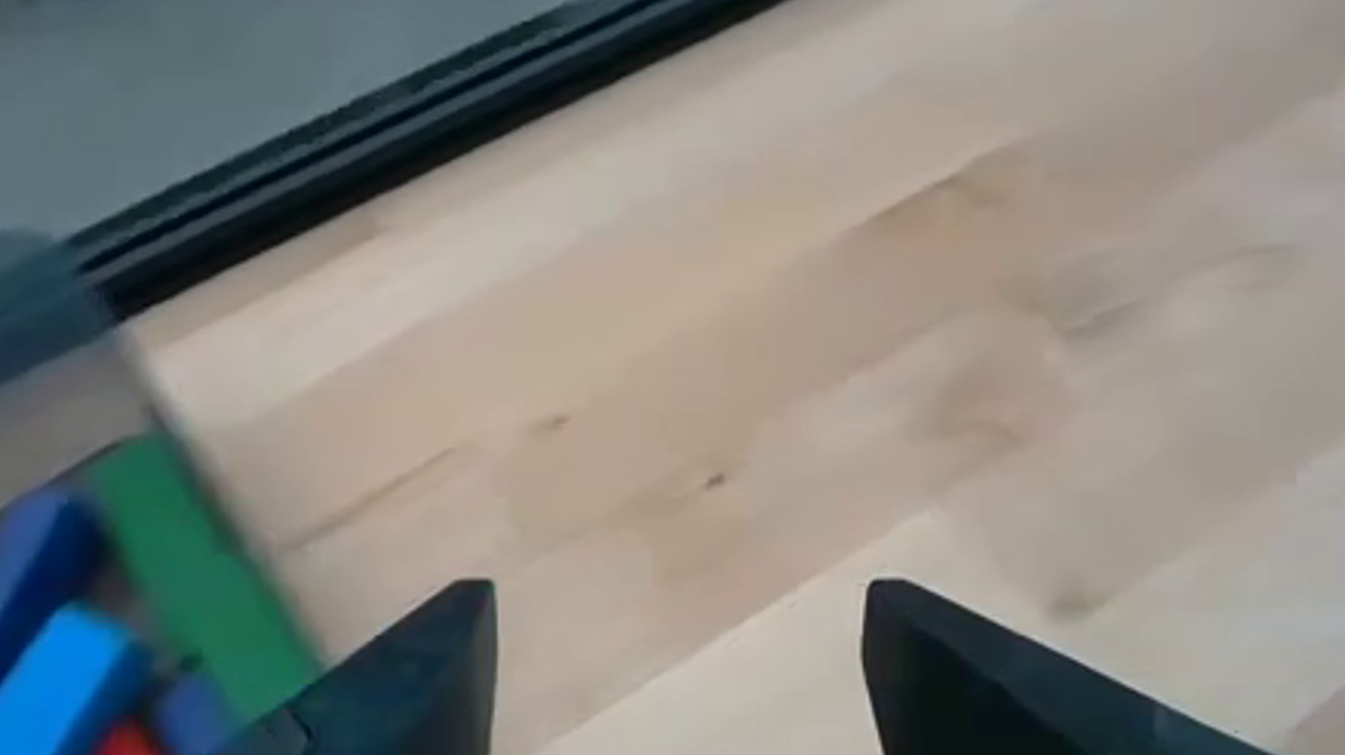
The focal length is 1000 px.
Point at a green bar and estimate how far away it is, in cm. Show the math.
Pixel: (225, 621)
Edge pixels: (151, 610), (237, 547)
Size in pixels = √((237 − 151)² + (610 − 547)²) = 107 px
Real size ≈ 2.7 cm
Distance = focal length × real size ÷ size in pixels = 1000 × 2.7 ÷ 107 = 25.2 cm
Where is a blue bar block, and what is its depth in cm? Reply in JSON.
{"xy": [41, 560], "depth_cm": 27.1}
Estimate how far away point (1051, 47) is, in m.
0.369
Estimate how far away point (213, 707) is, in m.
0.245
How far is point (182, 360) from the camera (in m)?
0.335
